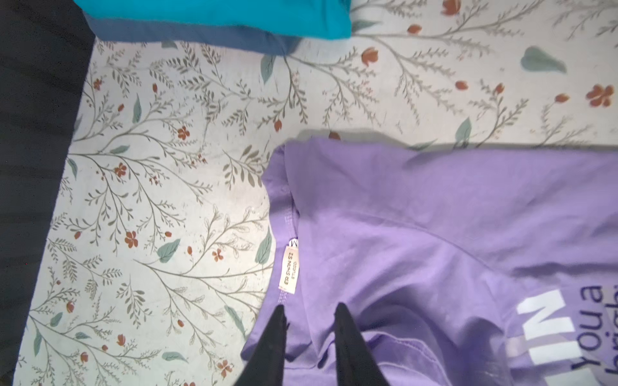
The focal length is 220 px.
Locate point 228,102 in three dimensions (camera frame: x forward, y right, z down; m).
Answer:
(0.224, -0.083, -0.087)

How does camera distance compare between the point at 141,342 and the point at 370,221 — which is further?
the point at 141,342

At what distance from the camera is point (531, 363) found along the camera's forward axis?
16.2 cm

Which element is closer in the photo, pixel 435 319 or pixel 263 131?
pixel 435 319

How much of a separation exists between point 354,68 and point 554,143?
0.164 meters

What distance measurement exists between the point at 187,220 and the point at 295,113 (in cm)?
15.3

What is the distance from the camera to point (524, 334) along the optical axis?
0.164m

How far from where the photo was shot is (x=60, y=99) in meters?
0.285

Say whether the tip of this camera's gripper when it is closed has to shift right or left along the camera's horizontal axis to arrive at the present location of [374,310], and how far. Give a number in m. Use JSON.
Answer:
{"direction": "right", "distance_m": 0.052}

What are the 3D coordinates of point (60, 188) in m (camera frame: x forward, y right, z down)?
(0.268, -0.308, -0.005)

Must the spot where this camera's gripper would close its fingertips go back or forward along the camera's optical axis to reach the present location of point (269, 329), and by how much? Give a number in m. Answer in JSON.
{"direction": "back", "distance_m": 0.017}

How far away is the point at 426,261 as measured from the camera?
176 millimetres

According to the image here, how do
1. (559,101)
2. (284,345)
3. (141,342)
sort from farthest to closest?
1. (141,342)
2. (559,101)
3. (284,345)

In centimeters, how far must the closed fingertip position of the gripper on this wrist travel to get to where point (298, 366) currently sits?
13.0

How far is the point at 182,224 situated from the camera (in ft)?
0.753

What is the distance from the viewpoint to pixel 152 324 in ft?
0.763

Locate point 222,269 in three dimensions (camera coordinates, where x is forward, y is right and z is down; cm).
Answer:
(21.8, -8.7, 7.2)

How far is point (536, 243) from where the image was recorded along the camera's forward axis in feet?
0.534

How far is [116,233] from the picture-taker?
24.7cm

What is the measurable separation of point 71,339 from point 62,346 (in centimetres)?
1.7

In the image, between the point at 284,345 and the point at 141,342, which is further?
the point at 141,342

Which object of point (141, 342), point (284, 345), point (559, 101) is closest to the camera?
point (284, 345)

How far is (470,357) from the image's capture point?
0.487ft

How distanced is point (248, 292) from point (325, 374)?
9.5 cm

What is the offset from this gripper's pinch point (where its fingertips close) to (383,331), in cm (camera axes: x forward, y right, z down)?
(6.2, 5.4, 4.2)

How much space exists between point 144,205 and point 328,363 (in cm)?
24.0

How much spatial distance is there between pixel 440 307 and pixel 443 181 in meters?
0.093
